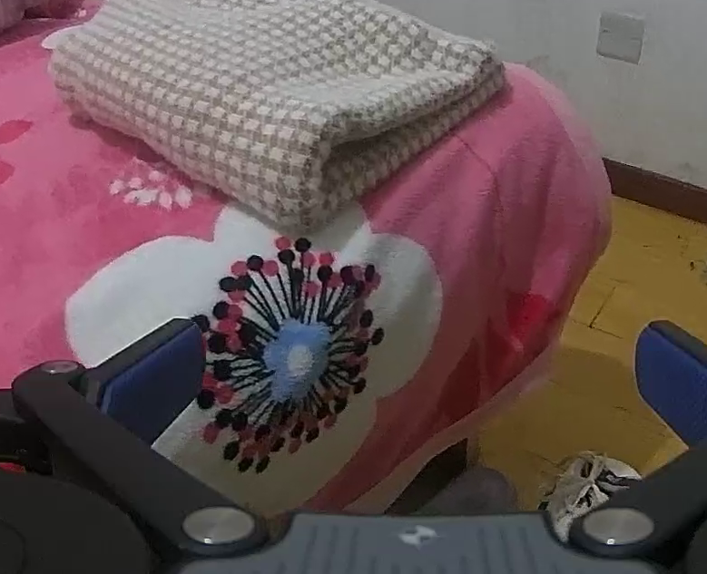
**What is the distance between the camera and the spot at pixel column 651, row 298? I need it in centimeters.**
The distance between the lens and the spot at pixel column 651, row 298 is 103.0 centimeters.

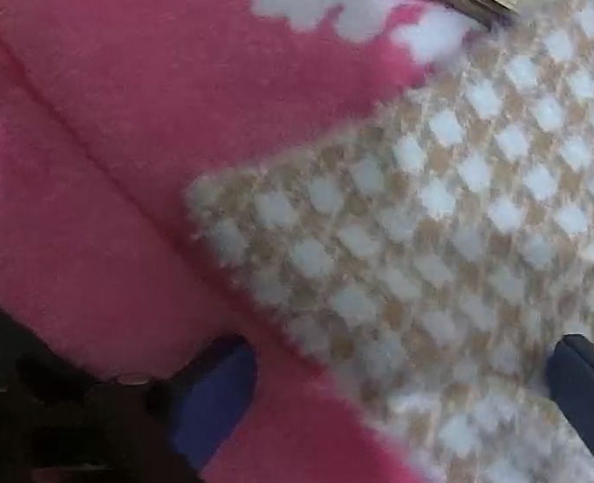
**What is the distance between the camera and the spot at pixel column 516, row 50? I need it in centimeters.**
The distance between the lens and the spot at pixel column 516, row 50 is 17.0 centimeters.

